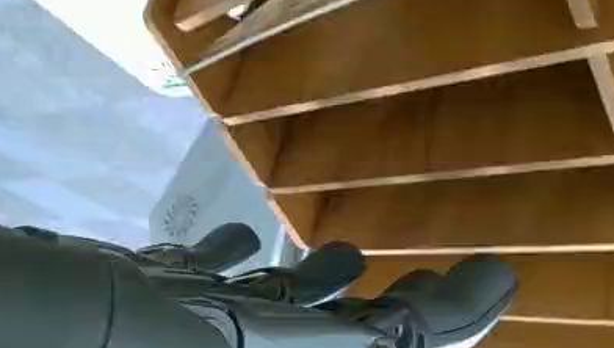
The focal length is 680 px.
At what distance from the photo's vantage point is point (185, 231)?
4.614ft

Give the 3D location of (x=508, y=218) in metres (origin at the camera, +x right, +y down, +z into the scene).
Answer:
(0.051, 0.011, 0.172)

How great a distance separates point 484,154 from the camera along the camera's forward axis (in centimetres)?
15.4

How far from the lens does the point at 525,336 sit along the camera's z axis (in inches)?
8.20

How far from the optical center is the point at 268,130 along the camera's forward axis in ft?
0.655

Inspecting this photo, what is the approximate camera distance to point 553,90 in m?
0.151

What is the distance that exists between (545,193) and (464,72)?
0.048m

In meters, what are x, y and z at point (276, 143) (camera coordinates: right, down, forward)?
(-0.009, -0.009, 0.202)

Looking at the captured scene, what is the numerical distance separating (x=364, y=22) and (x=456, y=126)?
34 millimetres

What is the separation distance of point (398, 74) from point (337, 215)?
71 mm

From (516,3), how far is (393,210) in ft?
0.255

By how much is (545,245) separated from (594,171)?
2.2cm

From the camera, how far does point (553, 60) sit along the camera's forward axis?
0.415 ft

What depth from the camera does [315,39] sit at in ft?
0.574

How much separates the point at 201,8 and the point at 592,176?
10.3 cm

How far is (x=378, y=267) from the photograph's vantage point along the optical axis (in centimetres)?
22.1

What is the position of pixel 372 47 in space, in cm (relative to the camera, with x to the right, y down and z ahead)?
(1.6, -3.0, 15.9)

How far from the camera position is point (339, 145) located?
18.7cm
